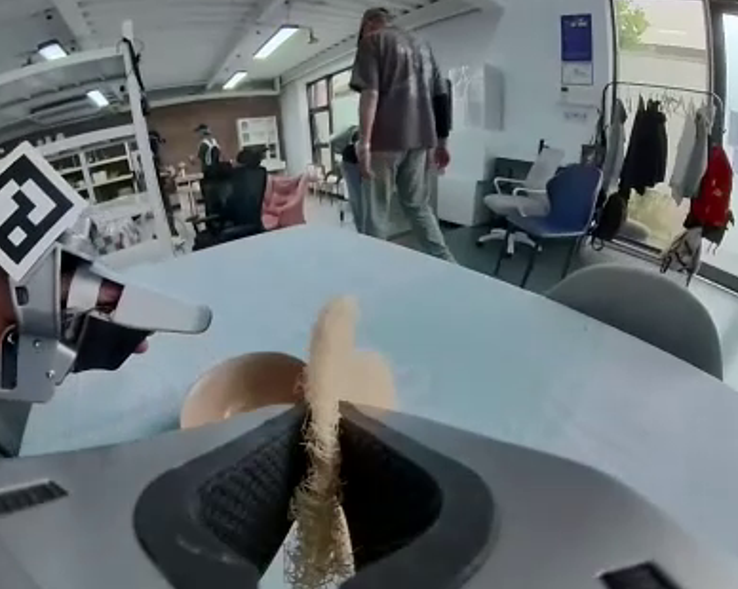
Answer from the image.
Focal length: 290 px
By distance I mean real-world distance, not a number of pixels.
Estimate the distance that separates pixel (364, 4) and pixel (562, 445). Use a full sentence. Taking depth into account, pixel (364, 4) and pixel (562, 445) are 13.7 feet apart.
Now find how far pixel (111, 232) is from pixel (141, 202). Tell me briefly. The 3D distance between pixel (141, 202) and pixel (111, 232) comes to 2.3 feet.
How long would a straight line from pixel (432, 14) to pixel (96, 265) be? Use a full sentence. The direct distance between pixel (432, 14) and pixel (96, 265) works out to 14.0 feet.
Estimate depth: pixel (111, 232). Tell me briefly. Measured from the camera, pixel (111, 232) is 5.1 feet away.
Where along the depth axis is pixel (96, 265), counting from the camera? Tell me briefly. Looking through the camera, pixel (96, 265) is about 0.4 feet away.
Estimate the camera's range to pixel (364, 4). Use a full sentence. From where the picture was taken, pixel (364, 4) is about 8.0 feet away.
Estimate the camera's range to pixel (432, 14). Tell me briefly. In camera coordinates, pixel (432, 14) has a depth of 8.4 feet.
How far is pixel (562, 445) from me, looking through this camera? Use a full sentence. In this image, the depth of pixel (562, 445) is roughly 0.7 feet.
